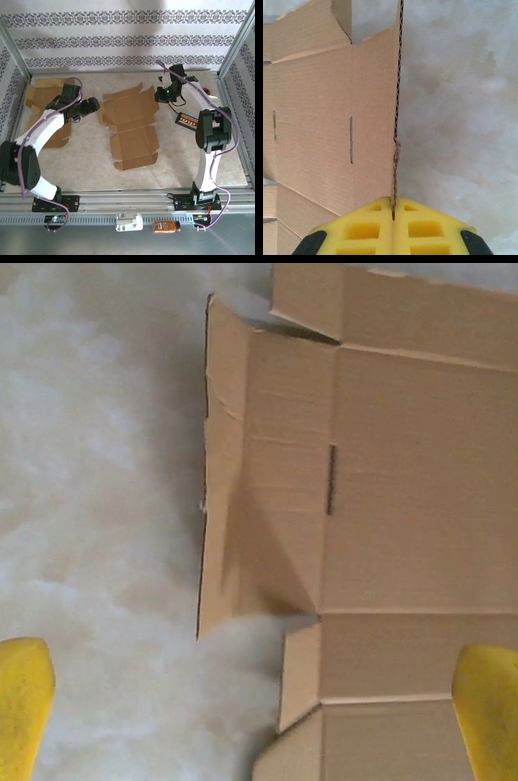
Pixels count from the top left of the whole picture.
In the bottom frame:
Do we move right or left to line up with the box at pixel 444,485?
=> Right.
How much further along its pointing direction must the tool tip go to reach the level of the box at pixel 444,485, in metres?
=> 0.196 metres.
